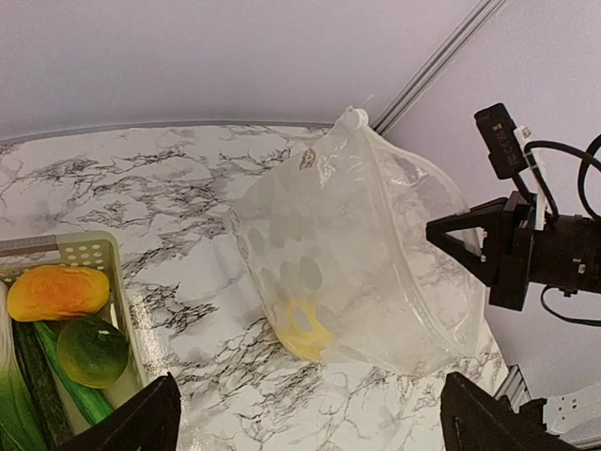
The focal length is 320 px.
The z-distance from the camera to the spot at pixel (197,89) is 482 mm.
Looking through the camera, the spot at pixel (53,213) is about 324 mm away.
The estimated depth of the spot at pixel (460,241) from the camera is 259 mm.
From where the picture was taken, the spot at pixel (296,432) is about 340 mm away.
